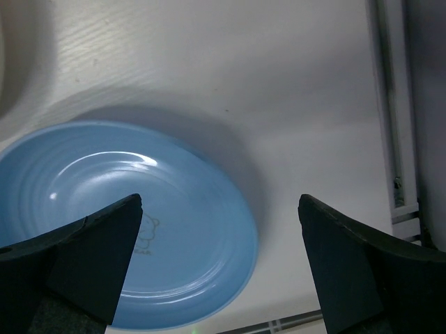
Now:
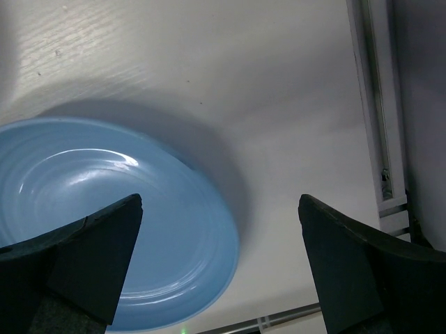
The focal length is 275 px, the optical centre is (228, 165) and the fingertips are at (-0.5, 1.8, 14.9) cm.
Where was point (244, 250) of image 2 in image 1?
[262, 249]
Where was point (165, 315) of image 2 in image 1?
[181, 315]
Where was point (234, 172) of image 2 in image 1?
[251, 171]
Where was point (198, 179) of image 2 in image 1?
[216, 178]
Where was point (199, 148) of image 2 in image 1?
[217, 148]
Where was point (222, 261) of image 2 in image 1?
[240, 261]
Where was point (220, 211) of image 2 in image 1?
[239, 210]
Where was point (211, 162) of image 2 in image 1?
[229, 161]
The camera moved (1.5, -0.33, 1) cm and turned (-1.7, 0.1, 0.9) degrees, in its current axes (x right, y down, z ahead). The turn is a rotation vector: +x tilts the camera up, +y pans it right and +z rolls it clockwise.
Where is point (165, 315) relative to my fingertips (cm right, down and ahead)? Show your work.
Same point in image 1: (181, 315)
Lens distortion: small
Corrected for the turn = (181, 315) rotated by (1.7, -0.1, -0.9) degrees = (184, 305)
Disparity in x = 184 - 165 = 19 px
Pixels from centre = 184 - 228 = -44 px
Depth = (focal length · move right - pixels from centre · move ahead) / disparity = (275 · 1.5 - (-44) · 1) / 19 = (412.5 - (-44)) / 19 = 456.5 / 19 = 24.0 cm
Right of the camera ≈ -5.6 cm
Down from the camera ≈ 13.3 cm
Offset = (right, down, depth) - fingertips = (-5.6, 13.3, 24.0) - (-0.5, 1.8, 14.9) = (-5.1, 11.5, 9.1) cm
Between the fingers? no
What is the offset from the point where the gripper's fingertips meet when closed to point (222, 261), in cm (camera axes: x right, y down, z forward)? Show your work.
Same point in image 1: (240, 261)
Lens distortion: small
Corrected for the turn = (240, 261) rotated by (1.7, -0.1, -0.9) degrees = (241, 252)
Disparity in x = 241 - 222 = 19 px
Pixels from centre = 241 - 228 = 13 px
Depth = (focal length · move right - pixels from centre · move ahead) / disparity = (275 · 1.5 - 13 · 1) / 19 = (412.5 - 13) / 19 = 399.5 / 19 = 21.0 cm
Right of the camera = (x - centre x) · depth / focal length = (222 - 228) · 21.0 / 275 = -0.5 cm
Down from the camera = (y - centre y) · depth / focal length = (261 - 165) · 21.0 / 275 = 7.3 cm
Offset = (right, down, depth) - fingertips = (-0.5, 7.3, 21.0) - (-0.5, 1.8, 14.9) = (0.0, 5.5, 6.1) cm
Between the fingers? no
